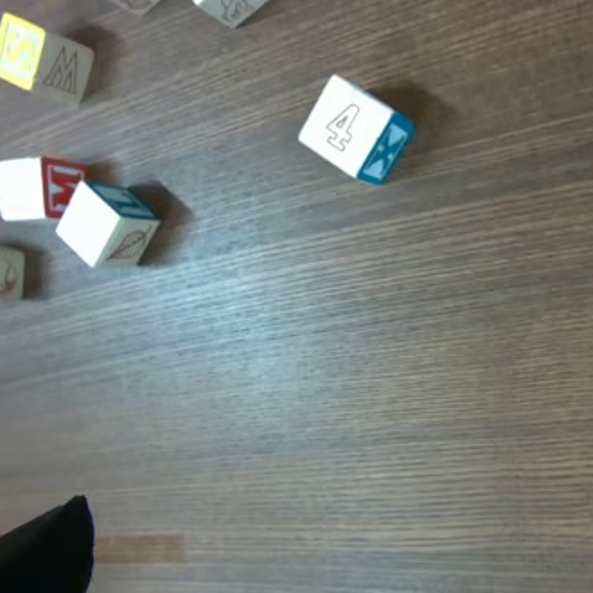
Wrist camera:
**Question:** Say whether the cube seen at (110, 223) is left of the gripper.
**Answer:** Yes

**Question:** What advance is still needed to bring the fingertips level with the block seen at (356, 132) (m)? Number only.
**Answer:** 0.17

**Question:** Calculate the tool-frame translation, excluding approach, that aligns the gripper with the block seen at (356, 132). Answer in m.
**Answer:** 0.01 to the left / 0.04 up

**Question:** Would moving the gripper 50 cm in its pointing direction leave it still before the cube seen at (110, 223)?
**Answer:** No

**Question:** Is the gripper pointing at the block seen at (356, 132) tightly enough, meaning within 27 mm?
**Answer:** No

